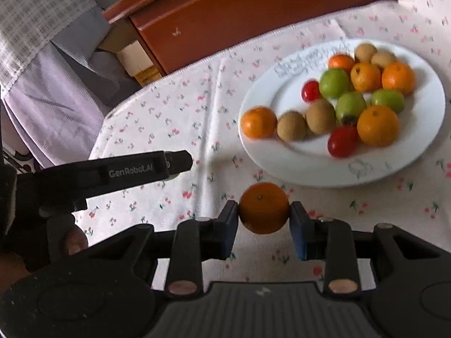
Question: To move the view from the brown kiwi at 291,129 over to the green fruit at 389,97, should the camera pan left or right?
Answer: right

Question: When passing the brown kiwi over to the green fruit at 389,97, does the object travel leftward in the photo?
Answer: no

